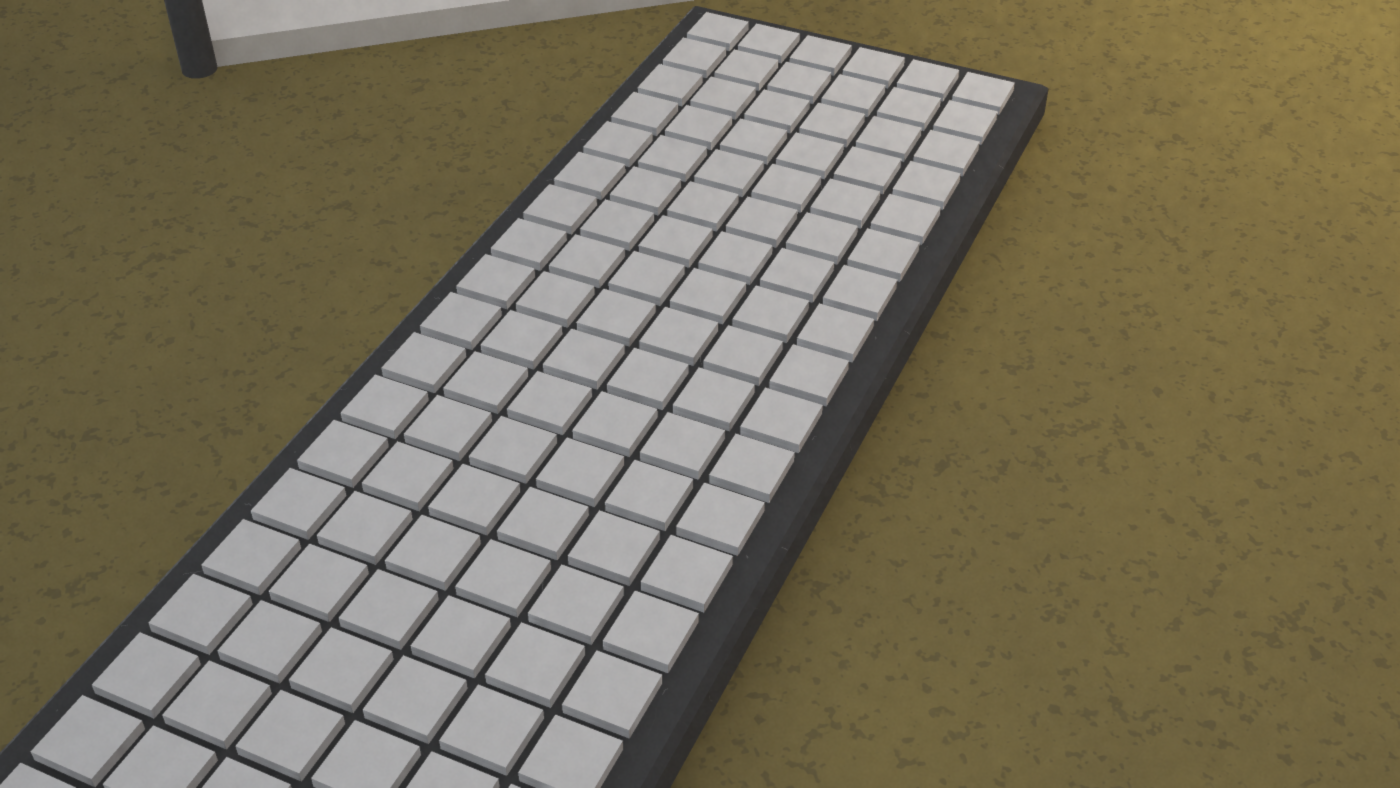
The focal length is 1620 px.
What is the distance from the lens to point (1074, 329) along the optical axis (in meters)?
0.465

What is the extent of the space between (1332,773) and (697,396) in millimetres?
174

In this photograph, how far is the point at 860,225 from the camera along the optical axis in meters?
0.476

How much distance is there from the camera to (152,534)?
406 millimetres

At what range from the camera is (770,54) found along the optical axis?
1.789 feet

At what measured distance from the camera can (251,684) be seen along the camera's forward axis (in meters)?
0.351

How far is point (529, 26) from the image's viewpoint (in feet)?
1.941

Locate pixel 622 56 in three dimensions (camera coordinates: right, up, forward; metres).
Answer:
(-0.028, 0.120, 0.576)

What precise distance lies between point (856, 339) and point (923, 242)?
2.06 inches

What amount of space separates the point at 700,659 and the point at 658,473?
0.184 feet

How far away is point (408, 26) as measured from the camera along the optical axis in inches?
22.88

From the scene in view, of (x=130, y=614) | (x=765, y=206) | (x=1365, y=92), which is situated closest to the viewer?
(x=130, y=614)

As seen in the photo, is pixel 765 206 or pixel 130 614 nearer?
pixel 130 614

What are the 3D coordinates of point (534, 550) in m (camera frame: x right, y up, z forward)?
(-0.039, -0.037, 0.383)

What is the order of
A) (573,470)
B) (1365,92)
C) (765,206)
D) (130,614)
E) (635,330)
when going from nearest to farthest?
1. (130,614)
2. (573,470)
3. (635,330)
4. (765,206)
5. (1365,92)

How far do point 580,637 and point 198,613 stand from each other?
0.284 ft

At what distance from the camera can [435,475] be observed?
0.398 meters

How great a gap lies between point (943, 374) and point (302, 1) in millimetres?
285

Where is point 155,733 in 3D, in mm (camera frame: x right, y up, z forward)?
(-115, -72, 341)

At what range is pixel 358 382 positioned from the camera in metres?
0.427

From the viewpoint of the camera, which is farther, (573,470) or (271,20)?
(271,20)

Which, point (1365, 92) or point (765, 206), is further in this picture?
point (1365, 92)

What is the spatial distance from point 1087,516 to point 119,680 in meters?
0.234
